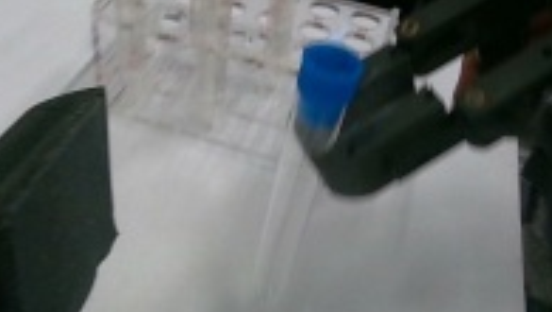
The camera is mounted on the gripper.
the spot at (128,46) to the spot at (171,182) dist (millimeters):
79
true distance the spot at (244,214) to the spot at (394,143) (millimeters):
166
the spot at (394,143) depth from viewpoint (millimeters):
170
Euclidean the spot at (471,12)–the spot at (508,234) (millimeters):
181
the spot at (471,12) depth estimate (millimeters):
193
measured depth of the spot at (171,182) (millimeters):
333
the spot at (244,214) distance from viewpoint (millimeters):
325
